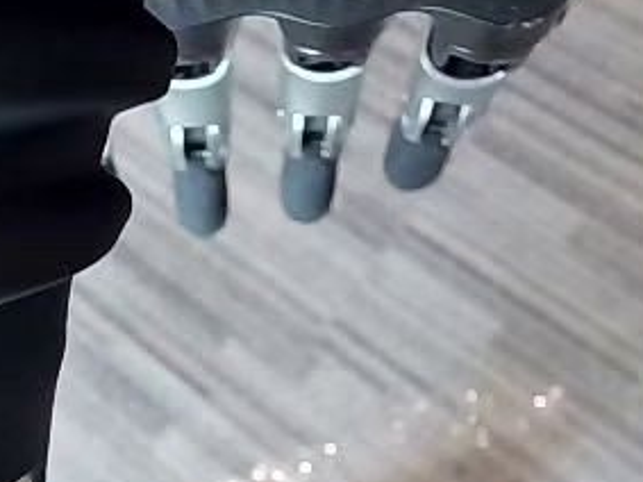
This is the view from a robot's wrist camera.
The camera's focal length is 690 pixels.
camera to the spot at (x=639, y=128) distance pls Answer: 25.5 in
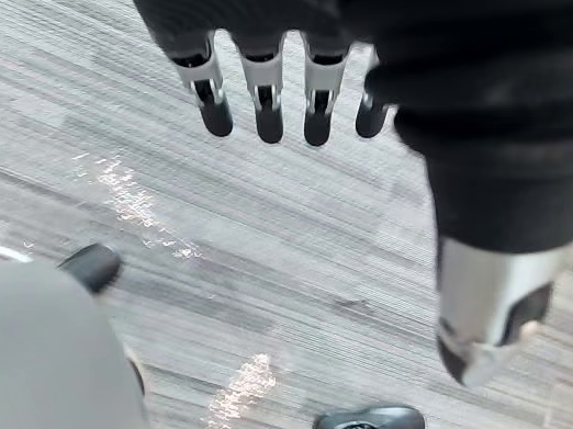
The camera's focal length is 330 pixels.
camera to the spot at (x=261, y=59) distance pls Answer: 5.3 in
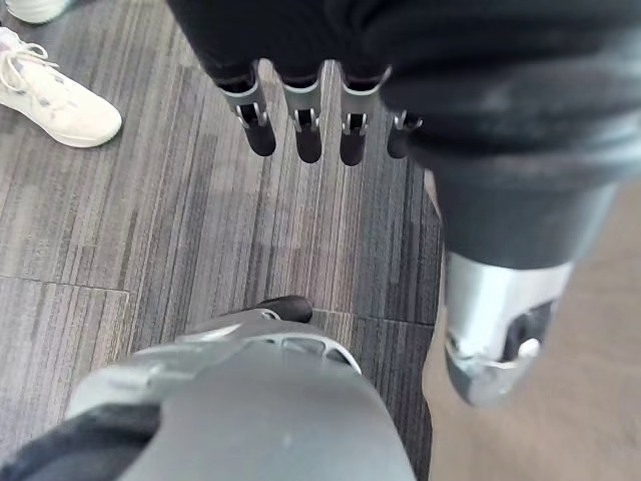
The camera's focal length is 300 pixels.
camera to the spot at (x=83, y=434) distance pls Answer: 4.1 in
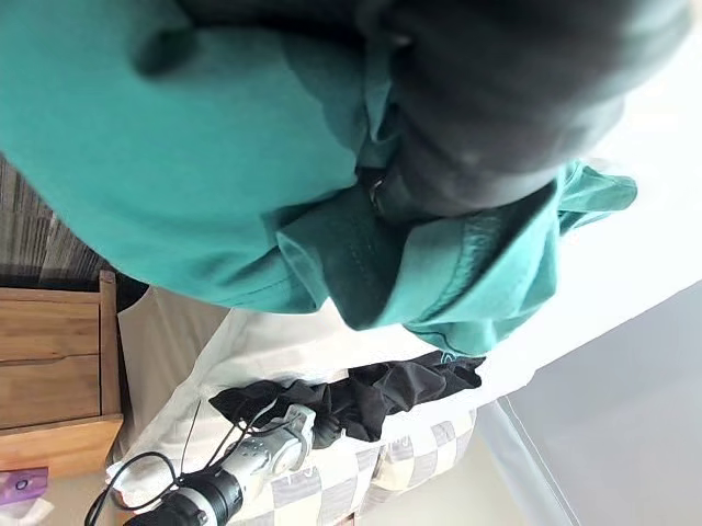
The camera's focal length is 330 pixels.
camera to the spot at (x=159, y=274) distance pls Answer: 4.3 in
